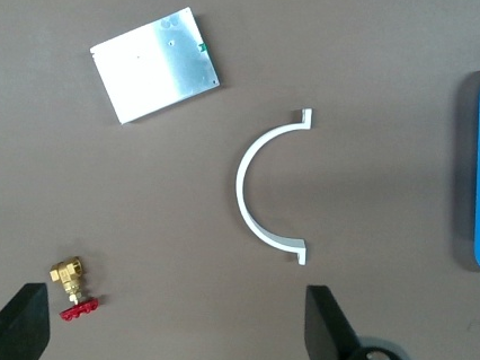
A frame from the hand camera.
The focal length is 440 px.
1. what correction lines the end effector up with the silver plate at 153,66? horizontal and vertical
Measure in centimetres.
5.1 left, then 12.3 up
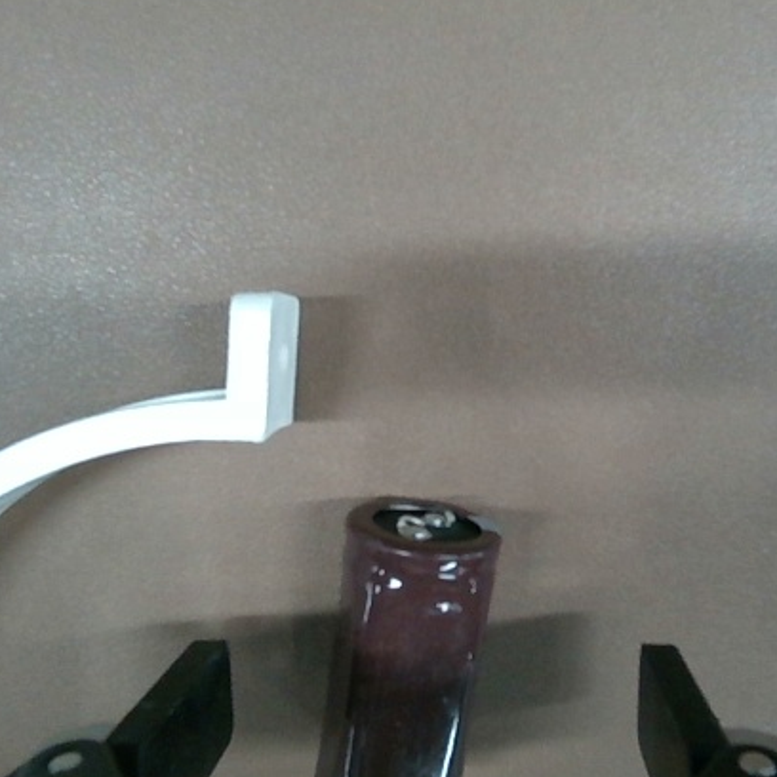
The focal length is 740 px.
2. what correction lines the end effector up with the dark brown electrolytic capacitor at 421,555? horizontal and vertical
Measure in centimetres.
0.0 left, then 3.9 up
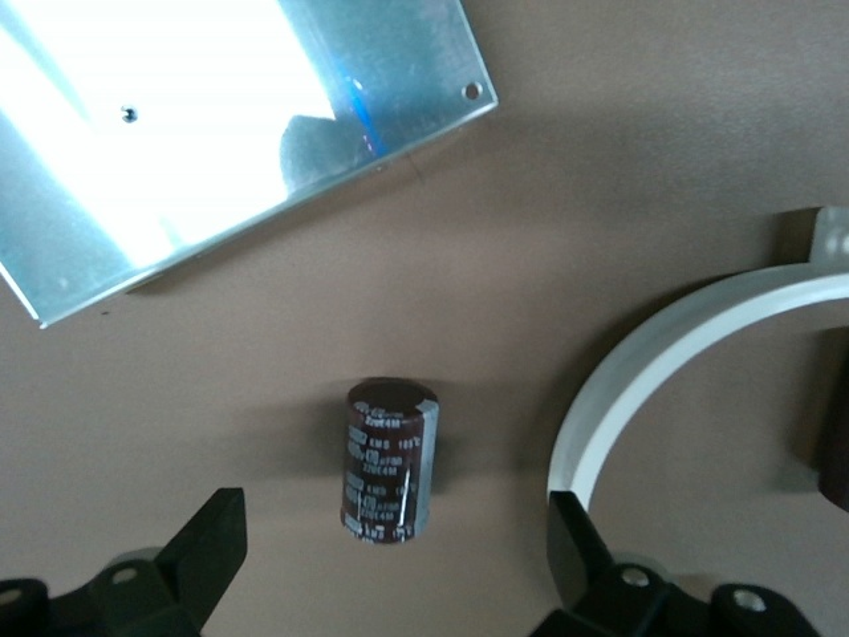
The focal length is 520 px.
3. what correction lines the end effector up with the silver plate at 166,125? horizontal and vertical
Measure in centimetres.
5.0 left, then 11.2 up
